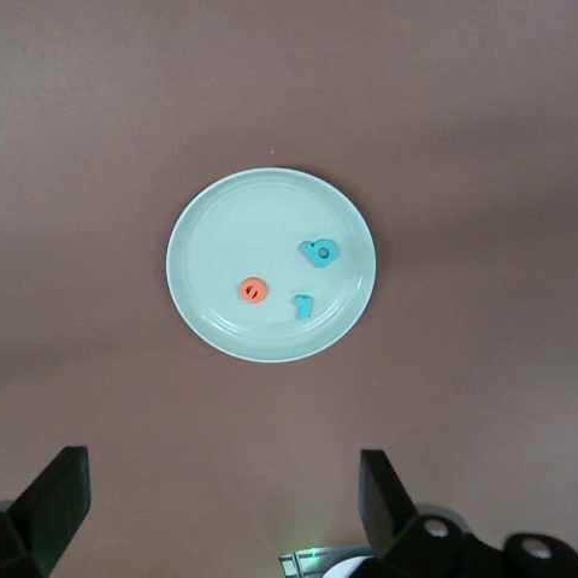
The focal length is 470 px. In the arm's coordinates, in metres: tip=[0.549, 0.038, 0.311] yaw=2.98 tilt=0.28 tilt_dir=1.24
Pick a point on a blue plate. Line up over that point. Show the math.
Blue plate: at (245, 229)
Spot straight below the gripper: (259, 231)
Gap right in the picture ≈ -0.014 m
Gap up in the picture ≈ 0.002 m
Picture right, in the arm's axes = (cos(yaw), sin(yaw)) = (cos(2.98), sin(2.98)) = (-0.987, 0.161)
Picture up, in the arm's axes = (-sin(yaw), cos(yaw)) = (-0.161, -0.987)
Move = gap right × picture right + gap up × picture up = -0.014 × (-0.987, 0.161) + 0.002 × (-0.161, -0.987) = (0.013, -0.004) m
Goal = tip + move = (0.549, 0.038) + (0.013, -0.004) = (0.562, 0.034) m
Length of the move = √(0.013² + (-0.004)²) = 0.014 m
Already lined up (within 0.02 m)? 0.014 < 0.02, so yes
